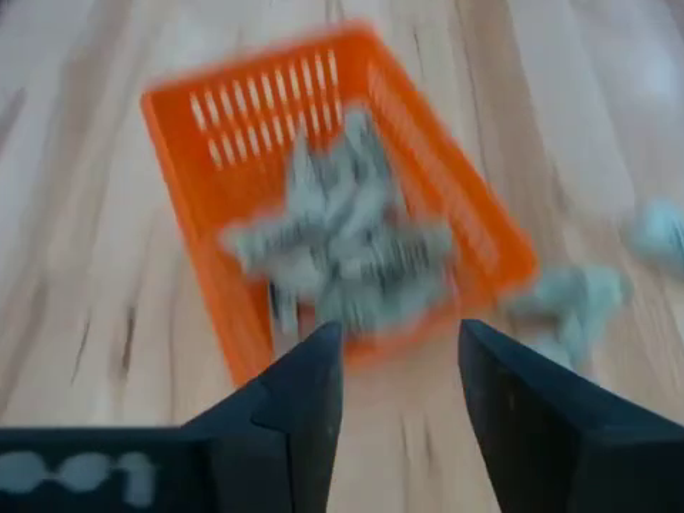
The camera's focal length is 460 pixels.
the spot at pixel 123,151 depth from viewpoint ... 26.8cm
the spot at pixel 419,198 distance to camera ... 22.1cm
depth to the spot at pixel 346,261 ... 20.7cm
